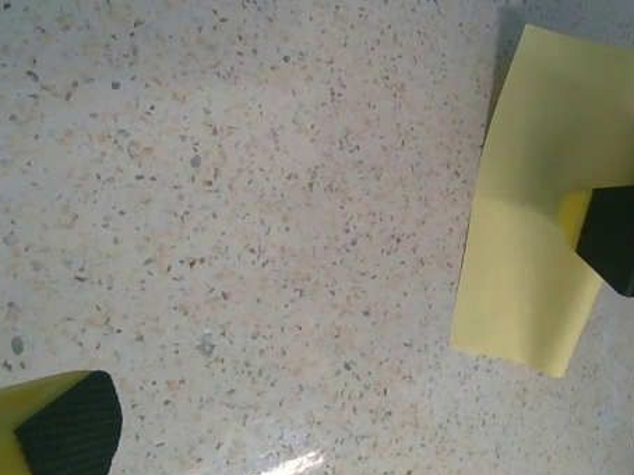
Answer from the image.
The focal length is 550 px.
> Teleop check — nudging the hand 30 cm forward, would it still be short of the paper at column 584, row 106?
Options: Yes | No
No
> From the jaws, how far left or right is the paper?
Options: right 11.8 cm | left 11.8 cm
right 11.8 cm
